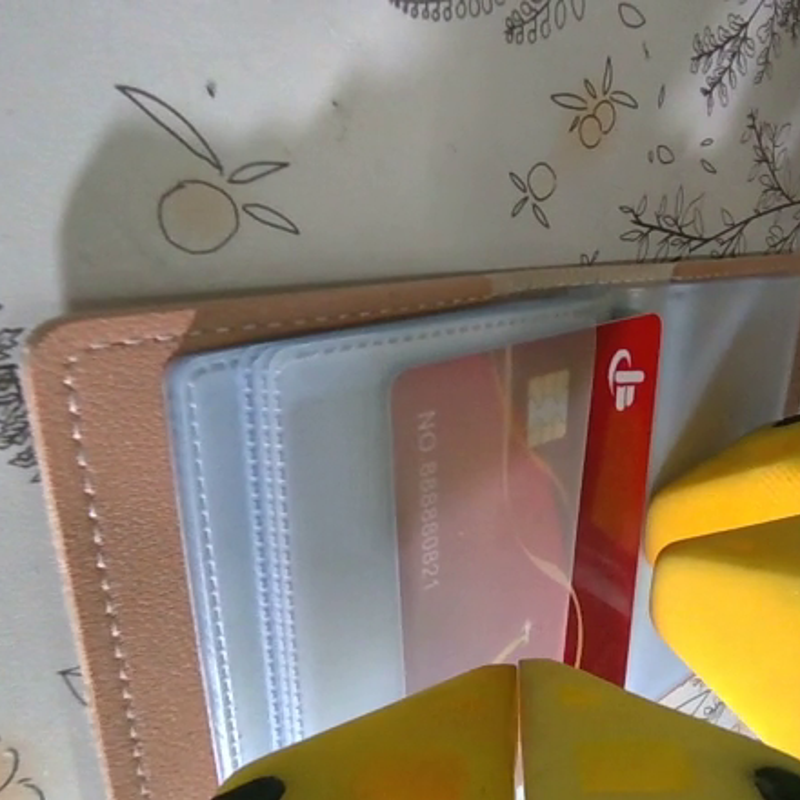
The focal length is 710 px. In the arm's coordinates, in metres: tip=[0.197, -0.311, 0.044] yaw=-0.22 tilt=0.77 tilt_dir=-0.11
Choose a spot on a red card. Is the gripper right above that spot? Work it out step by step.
Red card: pixel (537, 528)
Going straight down, the gripper lands at: (427, 630)
Offset right in the picture ≈ 0.021 m
Offset up in the picture ≈ 0.010 m
Picture right, in the arm's axes = (cos(yaw), sin(yaw)) = (cos(-0.22), sin(-0.22)) = (0.976, -0.218)
Picture up, in the arm's axes = (-sin(yaw), cos(yaw)) = (0.218, 0.976)
Move = offset right × picture right + offset up × picture up = 0.021 × (0.976, -0.218) + 0.010 × (0.218, 0.976) = (0.023, 0.005) m
Goal = tip + move = (0.197, -0.311) + (0.023, 0.005) = (0.220, -0.306) m
Distance to move = √(0.023² + 0.005²) = 0.024 m
Lined up (within 0.02 m)? 0.024 ≥ 0.02, so no
